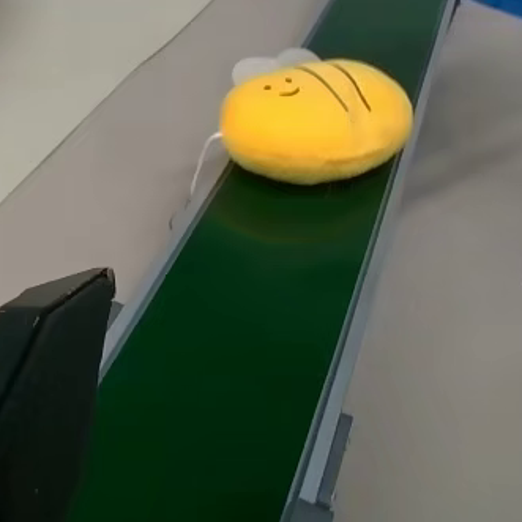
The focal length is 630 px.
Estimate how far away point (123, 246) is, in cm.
35.0
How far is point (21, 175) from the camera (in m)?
0.375
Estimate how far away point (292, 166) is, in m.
0.291
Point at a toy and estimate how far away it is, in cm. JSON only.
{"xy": [316, 123], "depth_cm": 28.8}
